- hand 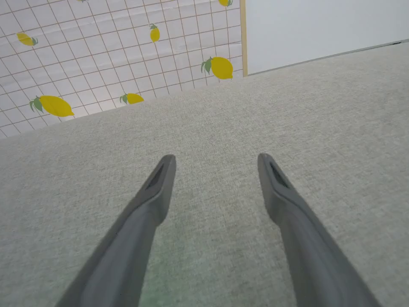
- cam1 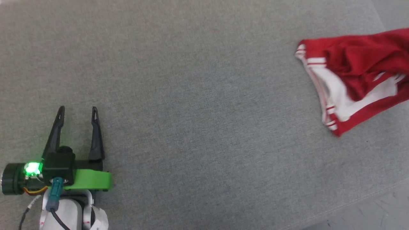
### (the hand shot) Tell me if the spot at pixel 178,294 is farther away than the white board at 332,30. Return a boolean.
false

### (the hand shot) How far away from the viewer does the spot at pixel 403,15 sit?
That's 100.6 cm.

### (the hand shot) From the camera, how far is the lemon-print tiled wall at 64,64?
That's 63.4 cm.

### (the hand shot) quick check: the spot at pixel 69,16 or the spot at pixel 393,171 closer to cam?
That would be the spot at pixel 393,171.

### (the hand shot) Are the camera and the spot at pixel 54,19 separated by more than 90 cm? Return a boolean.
false

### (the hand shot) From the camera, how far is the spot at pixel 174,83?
Somewhere near 75.7 cm.

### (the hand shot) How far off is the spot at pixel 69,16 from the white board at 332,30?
Roughly 111.1 cm.

